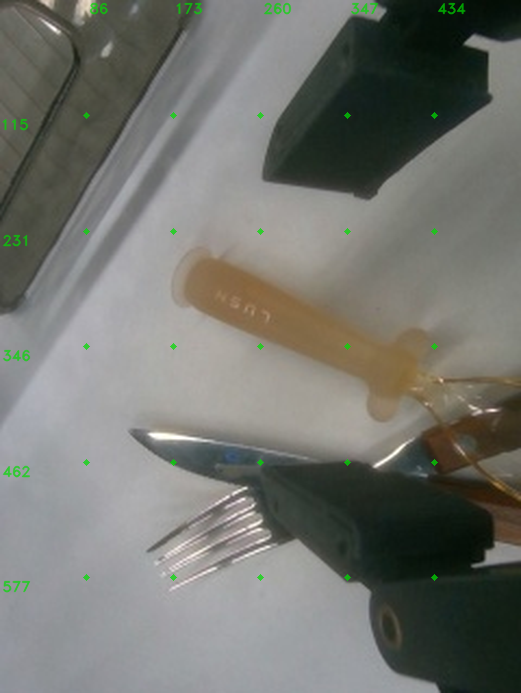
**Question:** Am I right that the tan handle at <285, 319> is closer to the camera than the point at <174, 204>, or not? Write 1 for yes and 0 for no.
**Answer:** 1

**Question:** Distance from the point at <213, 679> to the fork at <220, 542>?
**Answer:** About 63 mm, straight-line.

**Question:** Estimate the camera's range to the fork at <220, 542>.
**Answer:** Maybe 179 mm.

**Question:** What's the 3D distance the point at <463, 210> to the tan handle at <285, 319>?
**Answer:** About 58 mm, straight-line.

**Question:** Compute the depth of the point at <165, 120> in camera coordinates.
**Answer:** Close to 169 mm.

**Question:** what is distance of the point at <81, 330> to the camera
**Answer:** Close to 195 mm.

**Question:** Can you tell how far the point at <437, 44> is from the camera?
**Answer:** Depth: 70 mm.

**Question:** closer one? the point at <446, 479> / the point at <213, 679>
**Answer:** That's the point at <446, 479>.

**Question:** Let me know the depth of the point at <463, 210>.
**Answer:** About 134 mm.

